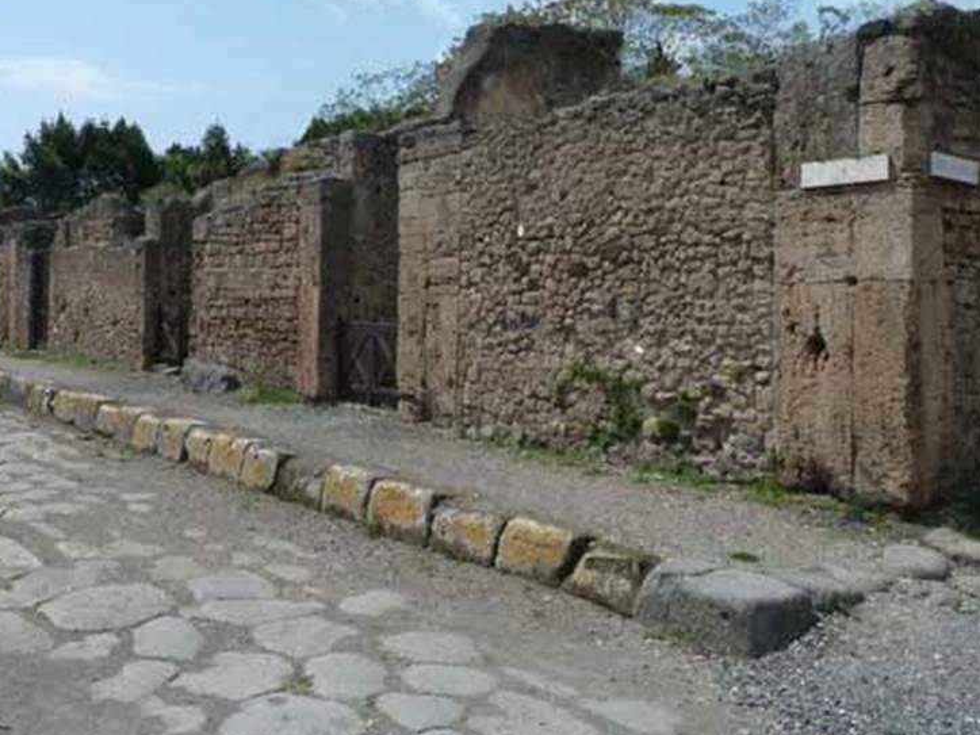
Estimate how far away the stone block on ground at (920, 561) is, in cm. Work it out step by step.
Endpoints: (881, 555), (952, 568)
Real span ≈ 32.7 cm
Span in the image = √((952 - 881)² + (568 - 555)²) = 72 px
Focal length ≈ 1060 px
Distance from the camera = focal length · real span / span in the image = 1060 · 32.7 / 72 = 481.4 cm
